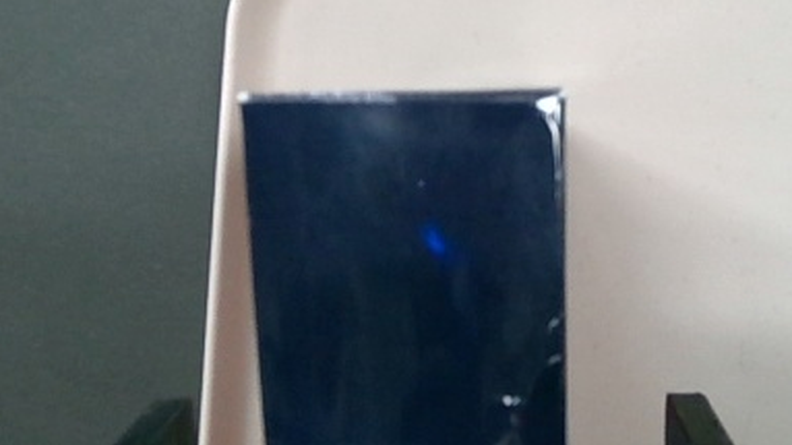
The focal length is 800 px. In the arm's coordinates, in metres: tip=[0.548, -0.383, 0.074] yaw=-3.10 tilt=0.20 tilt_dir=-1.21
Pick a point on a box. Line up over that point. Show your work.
Box: at (406, 338)
Where the gripper would land: (423, 396)
Error right in the picture ≈ -0.001 m
Error up in the picture ≈ 0.015 m
Picture right, in the arm's axes = (cos(yaw), sin(yaw)) = (cos(-3.10), sin(-3.10)) = (-0.999, -0.042)
Picture up, in the arm's axes = (-sin(yaw), cos(yaw)) = (0.042, -0.999)
Move = error right × picture right + error up × picture up = -0.001 × (-0.999, -0.042) + 0.015 × (0.042, -0.999) = (0.002, -0.015) m
New position = tip + move = (0.548, -0.383) + (0.002, -0.015) = (0.550, -0.398) m
Length of the move = √(0.002² + (-0.015)²) = 0.015 m
Already lined up (within 0.02 m)? 0.015 < 0.02, so yes
